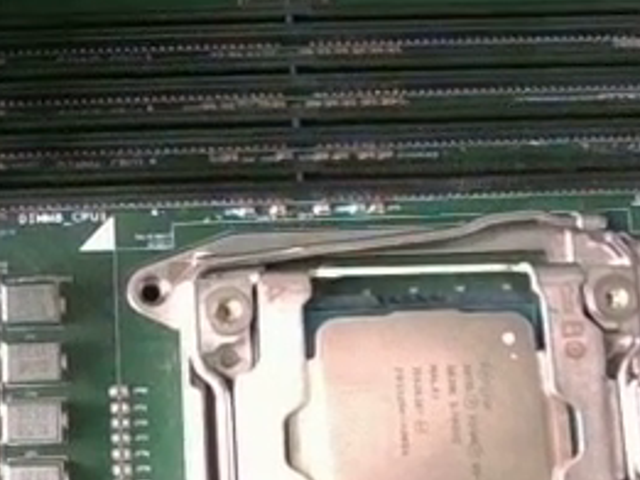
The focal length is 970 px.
What's the z-distance of the thin silver square cpu cover at [435, 442] from the camera?
17.1 cm.
depth of the surface at [96, 243]
17.4 cm.
Estimate the distance between the camera and the surface at [96, 314].
17.2 cm.
Along the viewing direction, how far away is the surface at [72, 427]?
16.7 cm.
Tell me how far into the scene the surface at [599, 326] sits, measured from the camera.
18.4 cm.
camera to the surface at [42, 162] distance pls
17.3 cm.
If I drew a straight line from the thin silver square cpu cover at [435, 442] to the surface at [96, 243], how long would it be?
6.9 cm.
